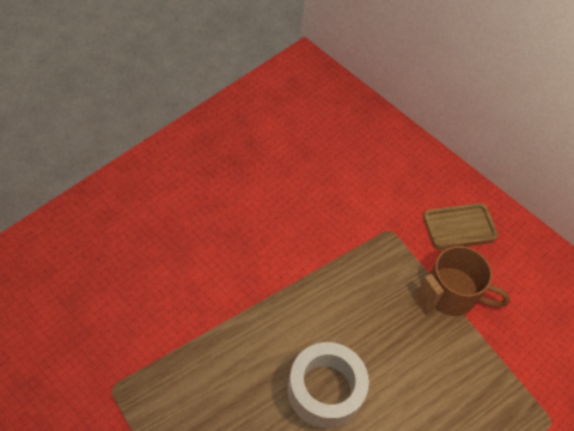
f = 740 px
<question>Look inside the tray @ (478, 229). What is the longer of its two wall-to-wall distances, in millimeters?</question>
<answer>About 105mm</answer>
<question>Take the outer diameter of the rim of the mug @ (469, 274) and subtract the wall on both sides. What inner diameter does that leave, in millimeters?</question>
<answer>About 83mm</answer>
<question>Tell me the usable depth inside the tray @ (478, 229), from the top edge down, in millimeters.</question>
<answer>About 8mm</answer>
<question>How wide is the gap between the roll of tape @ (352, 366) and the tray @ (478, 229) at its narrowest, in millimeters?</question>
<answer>About 266mm</answer>
